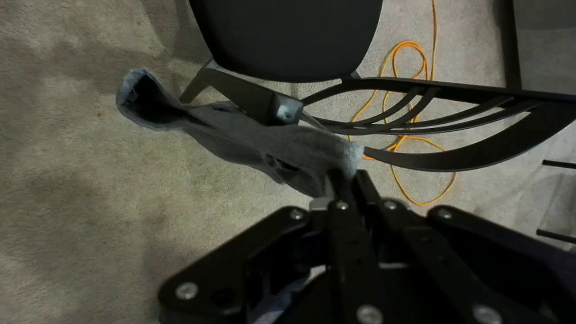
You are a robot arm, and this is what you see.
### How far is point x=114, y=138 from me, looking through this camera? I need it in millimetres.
1093 millimetres.

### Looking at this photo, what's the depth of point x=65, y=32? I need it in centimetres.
101.9 centimetres.

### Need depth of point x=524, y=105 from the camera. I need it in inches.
18.7 inches.

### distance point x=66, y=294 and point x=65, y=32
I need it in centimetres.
83.0 centimetres.

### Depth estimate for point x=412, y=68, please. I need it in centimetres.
152.7 centimetres.

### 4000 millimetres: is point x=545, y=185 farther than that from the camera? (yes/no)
No.

